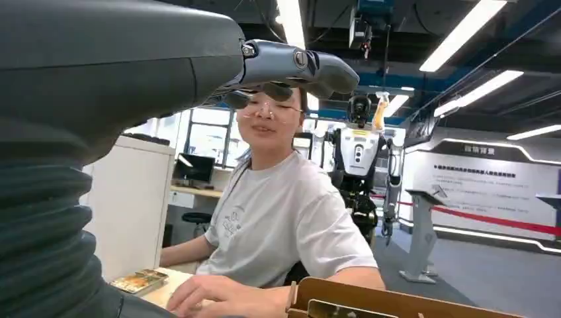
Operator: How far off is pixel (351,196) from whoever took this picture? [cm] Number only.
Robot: 202
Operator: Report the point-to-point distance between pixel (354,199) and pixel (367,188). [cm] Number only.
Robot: 12
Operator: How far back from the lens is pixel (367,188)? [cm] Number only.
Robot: 204
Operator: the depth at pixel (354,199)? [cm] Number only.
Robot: 202
